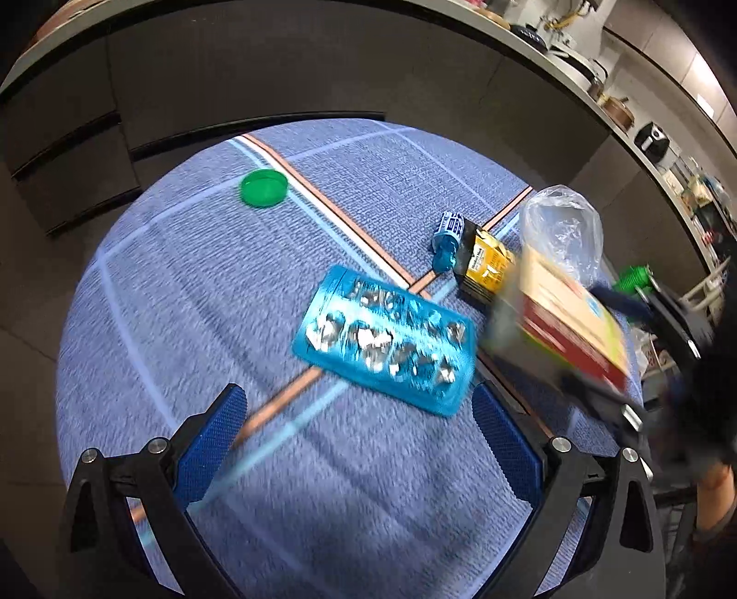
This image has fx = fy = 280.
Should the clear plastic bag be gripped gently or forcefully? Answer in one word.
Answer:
Gently
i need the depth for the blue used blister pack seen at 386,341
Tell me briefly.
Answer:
Somewhere near 14.7 centimeters.
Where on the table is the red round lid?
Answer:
The round lid is green, not red, and it lies near the far edge of the table, left of centre.
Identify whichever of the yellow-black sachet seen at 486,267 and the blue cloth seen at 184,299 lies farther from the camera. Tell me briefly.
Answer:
Farther: the yellow-black sachet
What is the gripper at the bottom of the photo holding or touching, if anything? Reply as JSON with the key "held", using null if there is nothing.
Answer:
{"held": null}
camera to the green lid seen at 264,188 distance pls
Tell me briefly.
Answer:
18.7 centimeters from the camera.
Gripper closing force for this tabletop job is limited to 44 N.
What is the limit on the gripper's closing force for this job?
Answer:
44 N
